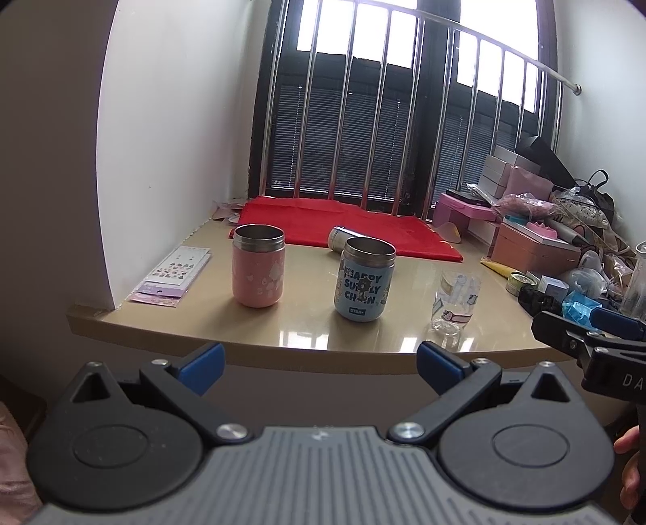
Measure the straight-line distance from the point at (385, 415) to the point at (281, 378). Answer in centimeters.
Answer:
18.0 centimeters
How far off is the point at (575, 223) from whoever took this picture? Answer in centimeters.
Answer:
74.9 centimeters
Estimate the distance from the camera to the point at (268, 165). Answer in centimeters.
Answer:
113.4 centimeters
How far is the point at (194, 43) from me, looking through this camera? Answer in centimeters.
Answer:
48.7 centimeters
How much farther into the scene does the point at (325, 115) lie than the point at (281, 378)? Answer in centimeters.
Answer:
62.8 centimeters
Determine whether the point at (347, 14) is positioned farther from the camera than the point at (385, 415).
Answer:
yes
